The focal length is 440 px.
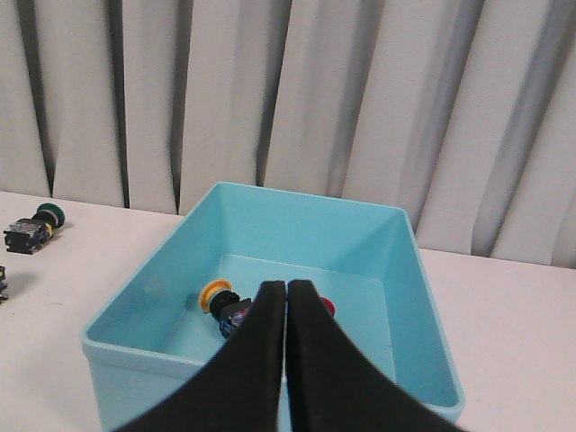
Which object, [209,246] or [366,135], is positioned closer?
[209,246]

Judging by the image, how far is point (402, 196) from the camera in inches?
25.85

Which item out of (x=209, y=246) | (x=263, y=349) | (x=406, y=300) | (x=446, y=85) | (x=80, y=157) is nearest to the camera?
(x=263, y=349)

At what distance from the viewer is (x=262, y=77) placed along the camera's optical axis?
1.974 ft

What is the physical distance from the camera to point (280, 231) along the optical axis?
1.869 ft

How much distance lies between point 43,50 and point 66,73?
5.4cm

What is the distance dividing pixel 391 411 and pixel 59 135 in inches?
28.25

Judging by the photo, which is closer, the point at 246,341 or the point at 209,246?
the point at 246,341

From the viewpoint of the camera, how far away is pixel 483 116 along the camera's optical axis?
57.6 centimetres

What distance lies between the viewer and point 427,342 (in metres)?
0.344

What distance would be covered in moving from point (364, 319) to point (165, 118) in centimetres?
38.4

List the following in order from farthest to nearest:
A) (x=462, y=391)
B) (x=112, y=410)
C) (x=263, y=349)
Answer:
1. (x=112, y=410)
2. (x=462, y=391)
3. (x=263, y=349)

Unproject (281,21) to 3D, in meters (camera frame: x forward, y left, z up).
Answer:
(0.581, 0.005, 0.240)

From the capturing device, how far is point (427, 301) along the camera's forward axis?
0.368 metres

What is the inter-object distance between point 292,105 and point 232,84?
84 mm

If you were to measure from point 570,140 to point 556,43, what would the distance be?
12.5 cm

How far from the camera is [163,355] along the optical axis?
0.916 ft

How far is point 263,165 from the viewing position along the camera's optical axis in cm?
66.6

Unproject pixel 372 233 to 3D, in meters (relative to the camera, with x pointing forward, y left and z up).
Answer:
(0.556, -0.109, -0.035)

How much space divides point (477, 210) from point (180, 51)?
47.1 cm

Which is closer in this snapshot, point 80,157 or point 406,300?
point 406,300

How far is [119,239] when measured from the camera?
1.996ft

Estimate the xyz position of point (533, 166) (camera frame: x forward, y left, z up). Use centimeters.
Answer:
(60.7, -33.7, 5.4)
